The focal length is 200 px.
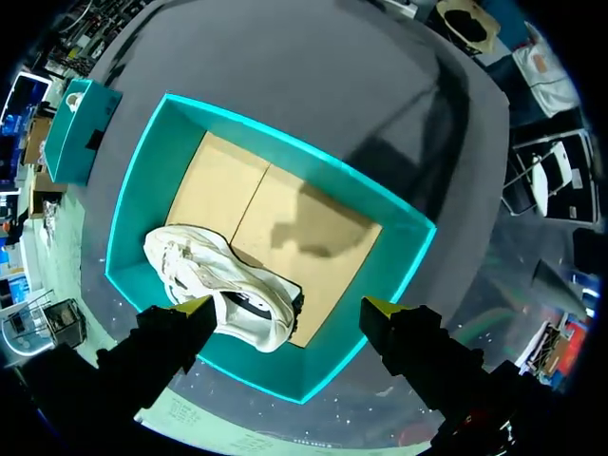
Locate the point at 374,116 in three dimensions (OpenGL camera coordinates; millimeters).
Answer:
(140, 202, -307)

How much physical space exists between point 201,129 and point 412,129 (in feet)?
1.282

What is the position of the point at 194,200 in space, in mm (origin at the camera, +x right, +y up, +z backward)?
(-187, 48, -329)

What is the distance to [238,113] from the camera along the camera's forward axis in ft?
1.041

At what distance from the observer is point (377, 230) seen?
32.0 cm

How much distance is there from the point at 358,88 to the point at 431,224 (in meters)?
0.288

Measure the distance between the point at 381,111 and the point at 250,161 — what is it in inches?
10.12

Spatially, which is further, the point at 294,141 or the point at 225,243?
the point at 225,243

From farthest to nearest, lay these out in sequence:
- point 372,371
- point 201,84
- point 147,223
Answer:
1. point 372,371
2. point 201,84
3. point 147,223

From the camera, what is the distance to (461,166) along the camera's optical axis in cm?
30.4

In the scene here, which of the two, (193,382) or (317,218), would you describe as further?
(193,382)

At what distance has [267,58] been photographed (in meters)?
0.303

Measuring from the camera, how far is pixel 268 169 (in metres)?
0.320

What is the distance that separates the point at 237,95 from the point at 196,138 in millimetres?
115

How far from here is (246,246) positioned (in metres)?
0.332

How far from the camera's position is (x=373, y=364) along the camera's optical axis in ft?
1.133

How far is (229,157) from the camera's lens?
0.319 metres

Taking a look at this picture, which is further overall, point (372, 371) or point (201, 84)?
point (372, 371)

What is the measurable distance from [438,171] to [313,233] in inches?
10.74

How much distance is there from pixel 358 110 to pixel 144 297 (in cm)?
48.0

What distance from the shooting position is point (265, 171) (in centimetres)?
31.9

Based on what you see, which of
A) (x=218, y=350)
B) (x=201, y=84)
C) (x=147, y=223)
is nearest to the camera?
(x=218, y=350)

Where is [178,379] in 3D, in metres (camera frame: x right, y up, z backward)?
(-0.349, -0.445, -0.380)
